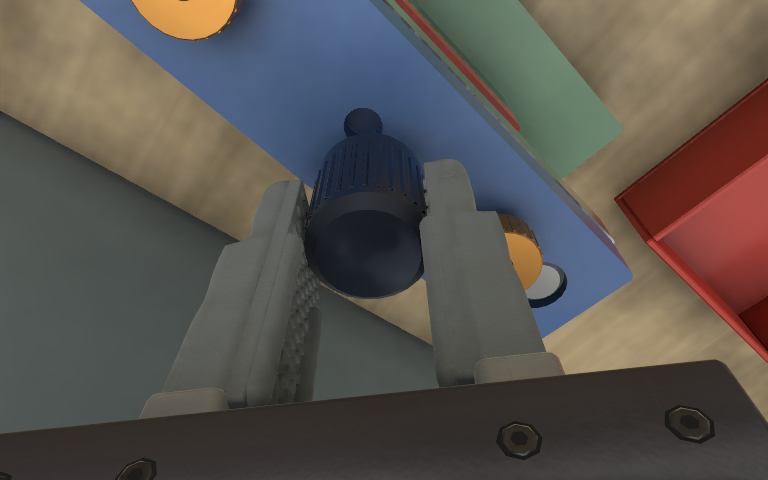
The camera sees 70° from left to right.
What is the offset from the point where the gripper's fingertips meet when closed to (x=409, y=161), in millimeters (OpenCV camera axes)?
(11, -15, -1)

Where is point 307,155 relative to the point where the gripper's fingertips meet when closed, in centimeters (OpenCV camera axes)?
(-2.1, -2.0, 2.5)

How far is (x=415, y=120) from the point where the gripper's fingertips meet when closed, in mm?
38

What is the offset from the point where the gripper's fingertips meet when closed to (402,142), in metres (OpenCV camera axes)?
(0.010, -0.024, 0.022)

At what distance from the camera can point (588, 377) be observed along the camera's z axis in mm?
65

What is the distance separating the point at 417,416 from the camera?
2.52 inches

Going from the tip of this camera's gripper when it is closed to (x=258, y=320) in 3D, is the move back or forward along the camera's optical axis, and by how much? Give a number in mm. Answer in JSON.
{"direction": "back", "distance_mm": 54}

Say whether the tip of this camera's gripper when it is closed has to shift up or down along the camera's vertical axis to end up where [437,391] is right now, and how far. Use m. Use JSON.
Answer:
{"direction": "down", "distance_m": 0.025}

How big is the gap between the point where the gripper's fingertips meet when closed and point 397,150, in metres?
0.019

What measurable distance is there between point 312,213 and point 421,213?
0.027 m

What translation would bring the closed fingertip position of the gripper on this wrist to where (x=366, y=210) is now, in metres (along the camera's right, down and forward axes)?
(0.000, 0.000, -0.026)

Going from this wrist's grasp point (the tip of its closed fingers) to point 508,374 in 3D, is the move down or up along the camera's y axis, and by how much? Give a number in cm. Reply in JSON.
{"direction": "down", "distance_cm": 2.6}

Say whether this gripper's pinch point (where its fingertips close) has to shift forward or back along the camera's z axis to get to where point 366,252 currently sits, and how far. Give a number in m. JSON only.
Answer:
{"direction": "back", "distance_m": 0.020}

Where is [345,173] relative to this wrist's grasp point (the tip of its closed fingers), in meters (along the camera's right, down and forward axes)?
(-0.006, -0.010, -0.015)

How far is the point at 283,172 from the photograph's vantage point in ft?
1.058

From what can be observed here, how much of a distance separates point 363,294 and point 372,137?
0.046m

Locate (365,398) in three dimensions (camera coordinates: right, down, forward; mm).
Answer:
(-2, 19, 67)

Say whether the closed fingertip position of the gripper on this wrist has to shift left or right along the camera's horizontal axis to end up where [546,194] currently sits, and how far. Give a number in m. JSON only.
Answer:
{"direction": "right", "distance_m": 0.059}

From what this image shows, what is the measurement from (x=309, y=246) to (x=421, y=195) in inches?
1.23

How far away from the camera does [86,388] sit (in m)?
0.221
